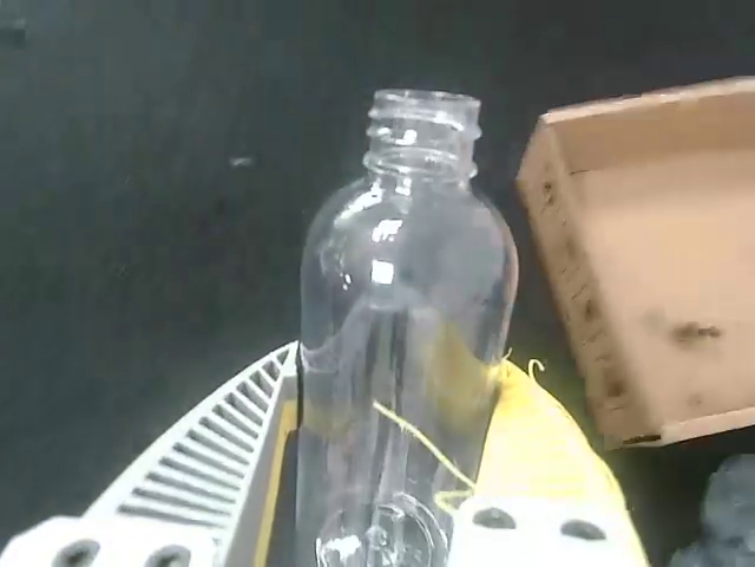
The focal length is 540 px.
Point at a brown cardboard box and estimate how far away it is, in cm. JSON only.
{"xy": [638, 186], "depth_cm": 30.3}
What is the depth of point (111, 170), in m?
0.316
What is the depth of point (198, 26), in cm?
36.0
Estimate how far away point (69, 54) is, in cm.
35.3
